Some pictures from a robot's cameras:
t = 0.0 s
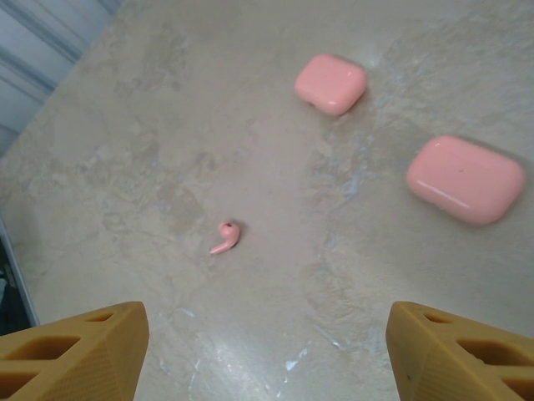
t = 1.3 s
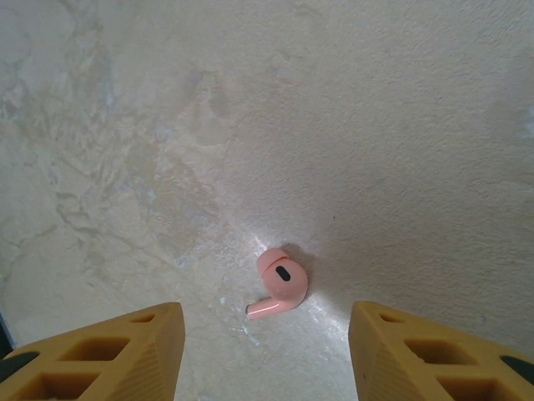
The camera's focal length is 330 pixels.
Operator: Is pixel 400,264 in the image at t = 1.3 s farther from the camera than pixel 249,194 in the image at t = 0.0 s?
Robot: Nope
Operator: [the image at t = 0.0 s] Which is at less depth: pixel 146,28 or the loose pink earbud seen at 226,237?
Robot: The loose pink earbud seen at 226,237
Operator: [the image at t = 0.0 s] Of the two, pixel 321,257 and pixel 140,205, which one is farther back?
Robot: Pixel 140,205
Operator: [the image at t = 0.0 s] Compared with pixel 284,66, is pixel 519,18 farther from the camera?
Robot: Nope
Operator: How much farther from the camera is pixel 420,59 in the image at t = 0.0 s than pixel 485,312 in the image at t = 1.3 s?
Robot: 16.7 cm
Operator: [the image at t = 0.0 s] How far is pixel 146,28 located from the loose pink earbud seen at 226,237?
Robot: 38.3 cm
